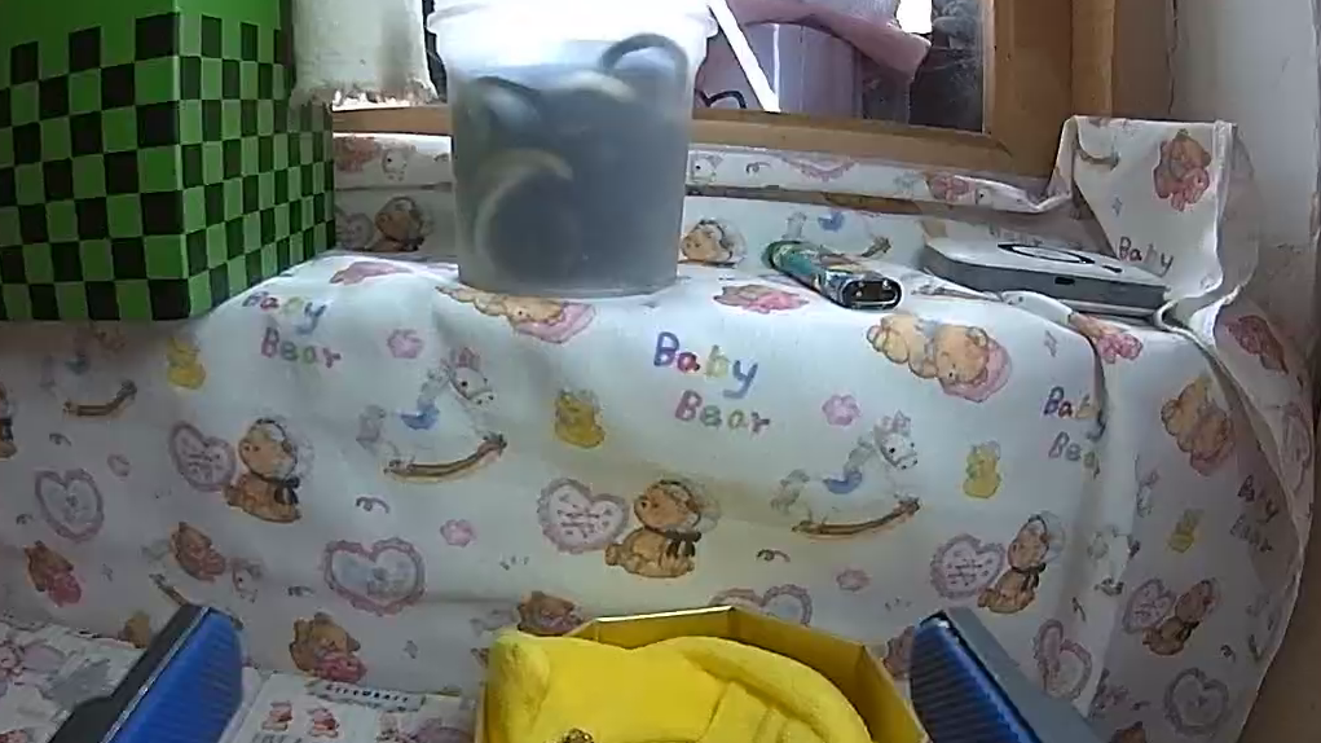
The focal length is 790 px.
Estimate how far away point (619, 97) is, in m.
0.227
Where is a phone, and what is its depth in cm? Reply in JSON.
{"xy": [1038, 275], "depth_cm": 25.2}
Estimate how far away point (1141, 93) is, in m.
0.295
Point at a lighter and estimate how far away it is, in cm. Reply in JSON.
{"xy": [837, 277], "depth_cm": 24.8}
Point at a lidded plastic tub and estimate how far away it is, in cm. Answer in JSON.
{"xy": [572, 132], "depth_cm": 23.1}
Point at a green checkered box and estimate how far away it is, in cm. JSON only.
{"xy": [80, 158], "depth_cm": 20.0}
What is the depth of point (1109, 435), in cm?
21.6
